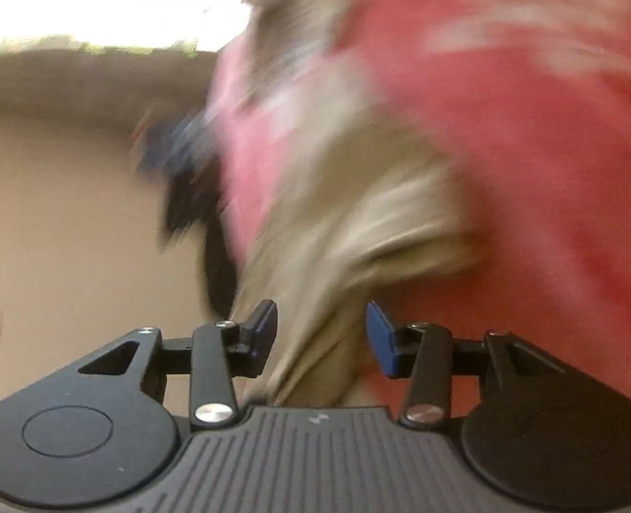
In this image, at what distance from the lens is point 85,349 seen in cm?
125.8

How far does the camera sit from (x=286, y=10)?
16.88 inches

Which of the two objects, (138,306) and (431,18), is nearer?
(431,18)

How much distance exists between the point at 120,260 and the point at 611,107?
1.86 m

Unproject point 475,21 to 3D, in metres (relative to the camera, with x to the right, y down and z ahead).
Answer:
(0.097, -0.142, 0.168)

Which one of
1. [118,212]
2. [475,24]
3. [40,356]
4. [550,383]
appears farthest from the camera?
[118,212]

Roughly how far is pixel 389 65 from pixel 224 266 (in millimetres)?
475

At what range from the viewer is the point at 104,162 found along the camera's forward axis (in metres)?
1.97

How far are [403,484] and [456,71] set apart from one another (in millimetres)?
219

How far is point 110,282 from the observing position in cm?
150.6

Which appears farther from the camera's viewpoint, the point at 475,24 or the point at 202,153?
the point at 202,153

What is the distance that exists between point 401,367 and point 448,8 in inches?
8.82

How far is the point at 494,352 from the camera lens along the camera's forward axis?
8.0 centimetres

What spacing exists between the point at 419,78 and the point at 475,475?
23.6 centimetres

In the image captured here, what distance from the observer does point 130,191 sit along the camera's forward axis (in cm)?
189.4

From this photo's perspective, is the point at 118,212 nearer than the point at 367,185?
No

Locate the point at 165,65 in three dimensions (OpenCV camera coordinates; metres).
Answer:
(-0.823, -1.024, 1.626)

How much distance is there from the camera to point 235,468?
0.161 feet

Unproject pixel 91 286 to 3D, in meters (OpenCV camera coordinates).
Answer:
(-1.052, 0.157, 1.454)

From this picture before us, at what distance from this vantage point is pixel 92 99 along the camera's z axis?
165.8cm

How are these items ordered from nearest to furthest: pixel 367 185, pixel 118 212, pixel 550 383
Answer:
1. pixel 550 383
2. pixel 367 185
3. pixel 118 212

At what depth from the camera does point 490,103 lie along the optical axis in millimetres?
172

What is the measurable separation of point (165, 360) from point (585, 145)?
19.0cm
